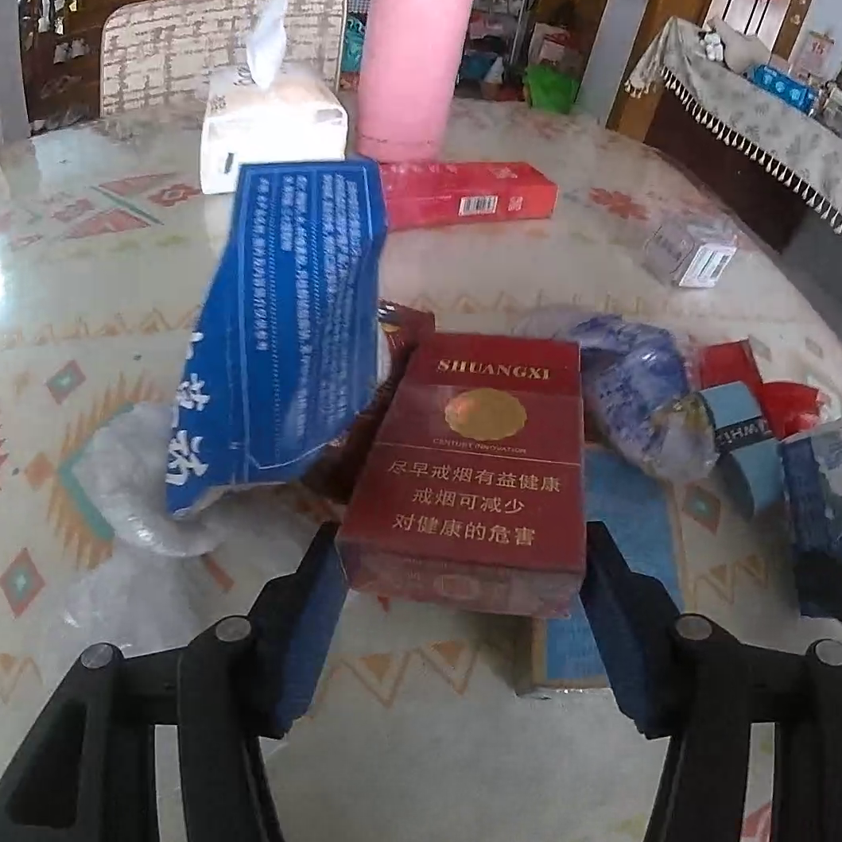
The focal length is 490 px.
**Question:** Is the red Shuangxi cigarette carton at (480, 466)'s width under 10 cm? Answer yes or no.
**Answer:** Yes.

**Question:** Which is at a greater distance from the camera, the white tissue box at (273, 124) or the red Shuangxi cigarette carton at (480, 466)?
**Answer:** white tissue box

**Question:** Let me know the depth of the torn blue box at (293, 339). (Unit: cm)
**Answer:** 11.8

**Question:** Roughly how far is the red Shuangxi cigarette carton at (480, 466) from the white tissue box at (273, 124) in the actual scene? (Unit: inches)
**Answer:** 9.8

